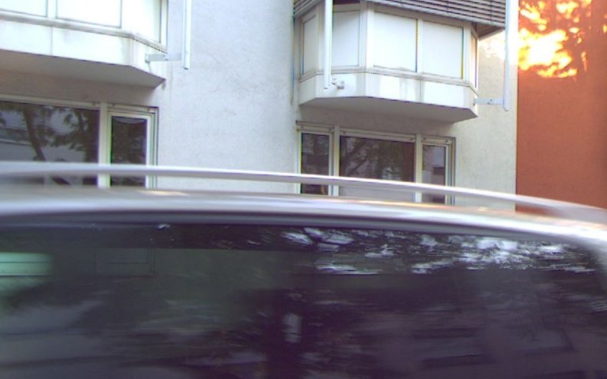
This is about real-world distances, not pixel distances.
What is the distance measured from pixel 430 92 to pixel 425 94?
9 cm

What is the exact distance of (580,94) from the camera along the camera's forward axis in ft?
44.3

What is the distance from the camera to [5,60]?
9486 millimetres

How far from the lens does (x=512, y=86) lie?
41.3 feet

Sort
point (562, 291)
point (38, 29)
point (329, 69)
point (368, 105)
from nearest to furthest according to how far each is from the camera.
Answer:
point (562, 291) → point (38, 29) → point (329, 69) → point (368, 105)

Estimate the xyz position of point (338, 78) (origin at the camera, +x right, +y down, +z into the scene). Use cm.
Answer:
(50, -145, 1030)

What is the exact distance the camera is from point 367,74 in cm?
1024

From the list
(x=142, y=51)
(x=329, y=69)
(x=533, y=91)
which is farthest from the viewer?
(x=533, y=91)

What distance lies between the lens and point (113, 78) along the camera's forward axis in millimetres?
10187

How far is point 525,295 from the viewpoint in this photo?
2.08 metres

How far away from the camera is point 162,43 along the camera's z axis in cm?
1045

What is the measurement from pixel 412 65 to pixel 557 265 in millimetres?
8711

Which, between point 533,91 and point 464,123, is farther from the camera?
point 533,91

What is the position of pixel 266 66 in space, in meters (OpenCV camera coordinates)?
(-0.49, -1.67, 10.98)

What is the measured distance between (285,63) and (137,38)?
2.44 meters

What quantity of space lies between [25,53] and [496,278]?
27.1 ft

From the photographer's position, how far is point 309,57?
1079 centimetres

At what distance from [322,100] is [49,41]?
3868 millimetres

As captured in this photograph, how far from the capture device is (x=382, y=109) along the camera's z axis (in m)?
11.6

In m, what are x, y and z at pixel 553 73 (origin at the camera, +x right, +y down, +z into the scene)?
(4.53, -2.04, 13.28)

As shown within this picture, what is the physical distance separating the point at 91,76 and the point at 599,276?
884 centimetres

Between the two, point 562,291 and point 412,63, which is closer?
point 562,291

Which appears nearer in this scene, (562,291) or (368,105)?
(562,291)
